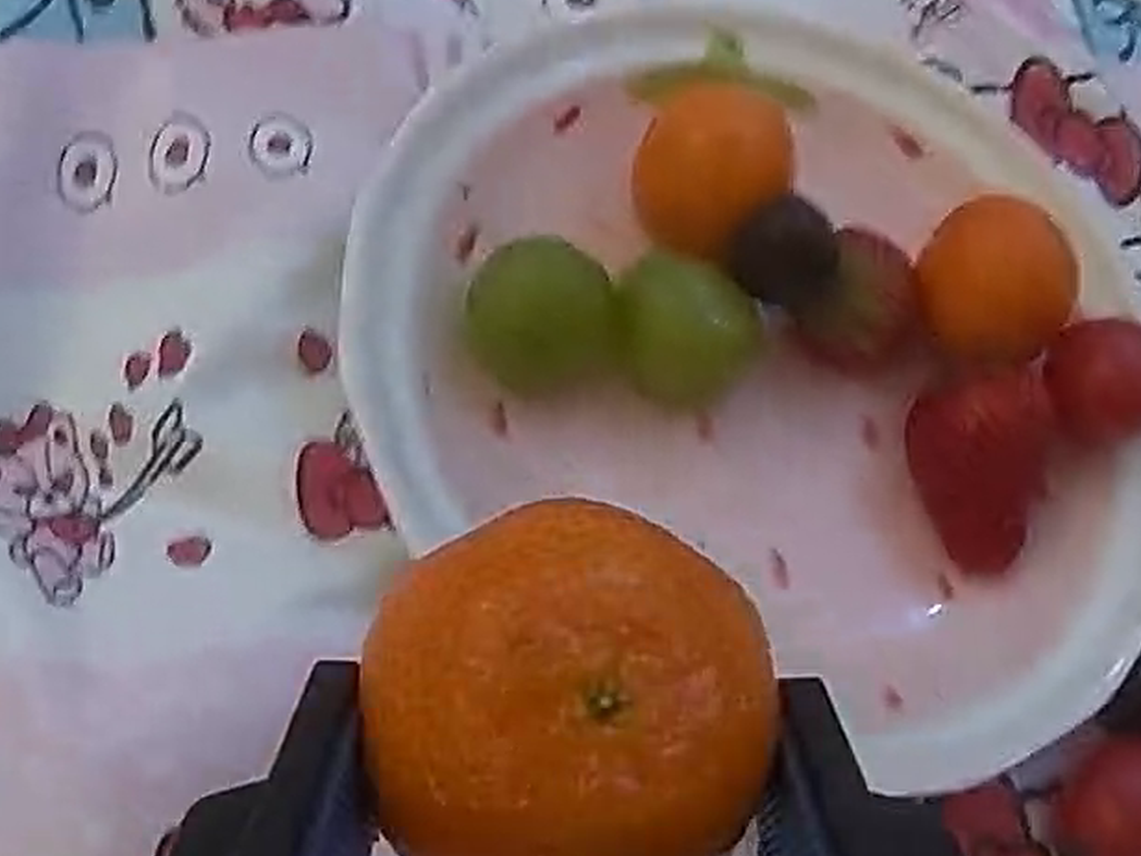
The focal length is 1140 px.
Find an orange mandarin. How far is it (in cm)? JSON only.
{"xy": [568, 718], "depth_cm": 10.3}
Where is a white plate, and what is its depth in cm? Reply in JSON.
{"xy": [368, 263], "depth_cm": 22.6}
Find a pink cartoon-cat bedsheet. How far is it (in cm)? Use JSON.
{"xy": [0, 342], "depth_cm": 21.9}
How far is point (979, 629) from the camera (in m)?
0.237
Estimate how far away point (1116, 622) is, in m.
0.225
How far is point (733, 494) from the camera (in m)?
0.248
